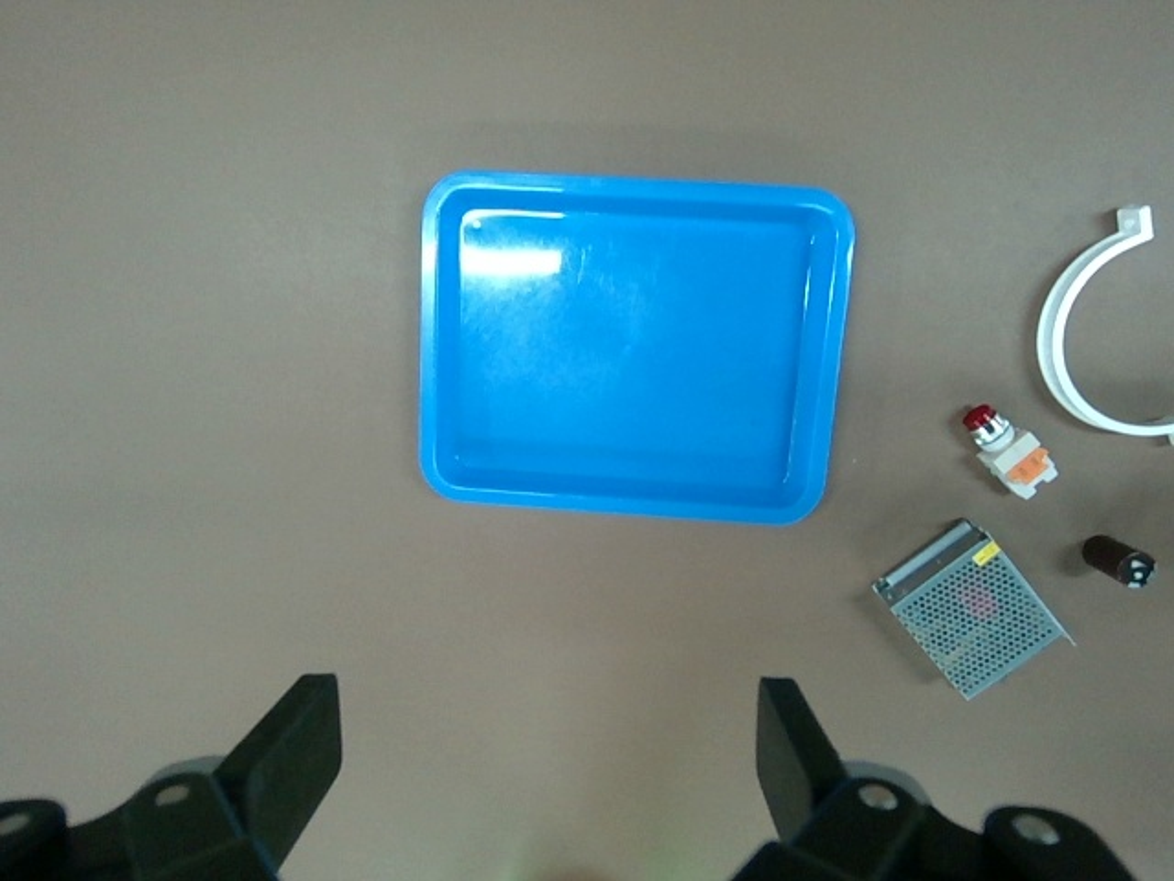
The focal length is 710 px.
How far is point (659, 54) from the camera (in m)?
0.55
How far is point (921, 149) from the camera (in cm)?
55.0
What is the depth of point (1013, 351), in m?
0.58
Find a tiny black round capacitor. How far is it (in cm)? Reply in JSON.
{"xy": [1127, 564], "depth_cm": 55.0}
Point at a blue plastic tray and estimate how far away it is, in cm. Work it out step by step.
Position in the image: (633, 338)
Edges: (422, 330), (839, 359)
Apparent span = sqrt((839 - 422)^2 + (359 - 330)^2) = 418 px
Real span ≈ 33.4 cm
Depth = focal length * real span / apparent span = 710 * 33.4 / 418 = 56.7 cm
